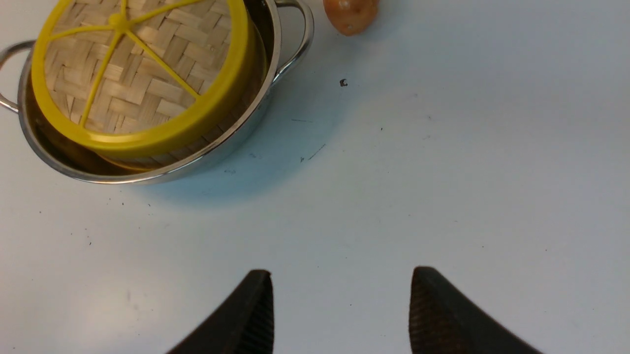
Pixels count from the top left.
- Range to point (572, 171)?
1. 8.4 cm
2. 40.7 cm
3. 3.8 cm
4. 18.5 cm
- 2.
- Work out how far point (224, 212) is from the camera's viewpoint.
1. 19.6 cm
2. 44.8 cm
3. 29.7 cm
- 2.
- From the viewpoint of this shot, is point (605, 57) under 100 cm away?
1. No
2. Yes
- 2.
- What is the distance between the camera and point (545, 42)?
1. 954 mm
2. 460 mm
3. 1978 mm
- 2.
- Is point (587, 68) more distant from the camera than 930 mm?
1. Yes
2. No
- 2.
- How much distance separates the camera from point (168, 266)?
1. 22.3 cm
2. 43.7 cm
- 2.
